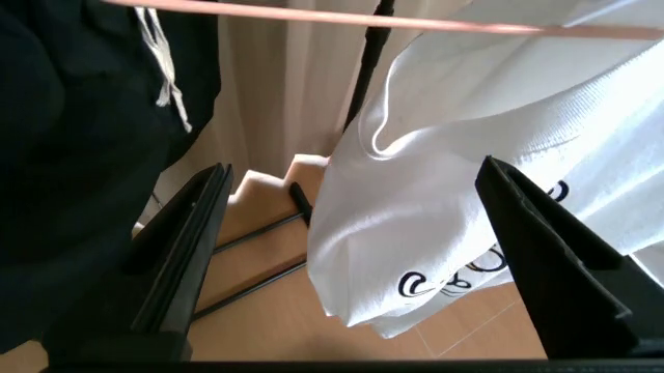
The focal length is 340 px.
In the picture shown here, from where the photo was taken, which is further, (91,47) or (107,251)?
(107,251)

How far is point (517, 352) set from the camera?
1.047 metres

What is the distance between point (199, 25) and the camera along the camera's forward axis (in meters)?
0.400

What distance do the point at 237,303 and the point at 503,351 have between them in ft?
2.796

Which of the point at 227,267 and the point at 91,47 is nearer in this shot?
the point at 91,47

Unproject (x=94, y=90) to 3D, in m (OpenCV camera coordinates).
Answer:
(-0.198, -0.082, 0.282)

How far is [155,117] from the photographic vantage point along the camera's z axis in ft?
1.191

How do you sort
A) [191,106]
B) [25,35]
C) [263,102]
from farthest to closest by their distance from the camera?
1. [263,102]
2. [191,106]
3. [25,35]

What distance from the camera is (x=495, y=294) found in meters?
1.146

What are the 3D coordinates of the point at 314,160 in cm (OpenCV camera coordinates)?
(-5.1, -10.3, 128.9)

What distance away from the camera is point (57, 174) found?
26.6 centimetres

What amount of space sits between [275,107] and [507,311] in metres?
1.003

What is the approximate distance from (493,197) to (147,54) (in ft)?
1.074

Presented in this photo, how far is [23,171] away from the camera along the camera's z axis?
24.2 centimetres

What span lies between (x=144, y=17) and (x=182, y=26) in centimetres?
7.5

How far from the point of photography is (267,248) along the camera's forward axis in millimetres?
1121

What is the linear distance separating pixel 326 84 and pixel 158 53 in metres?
0.667

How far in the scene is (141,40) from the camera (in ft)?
1.006

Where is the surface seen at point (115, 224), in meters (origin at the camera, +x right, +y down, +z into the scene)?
(-0.237, 0.042, 0.371)

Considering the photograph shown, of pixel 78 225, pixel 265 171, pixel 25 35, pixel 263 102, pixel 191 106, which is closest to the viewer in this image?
pixel 25 35

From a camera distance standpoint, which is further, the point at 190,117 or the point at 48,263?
the point at 190,117

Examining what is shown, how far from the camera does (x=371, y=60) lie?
51.8 centimetres

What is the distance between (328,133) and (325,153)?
13.3cm
